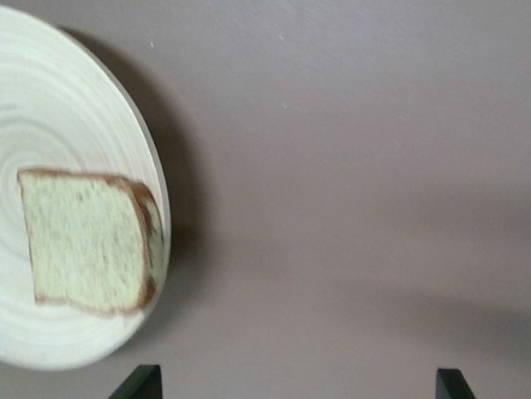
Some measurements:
- How far does the hand need to go straight ahead to be even with the plate located at (33, 101) in inches? Digits only.
= 9
- remaining TCP advance to the bread located at (94, 225) in inches? Digits only.
= 7
- Quick one: lateral offset from the jaws to the bread located at (94, 225) in inches? Digits only. Count right as positive.
= -7
- The plate located at (33, 101): lateral and vertical shift needed to align the TCP in inches? Digits only. Count right and up as positive.
= [-9, +5]
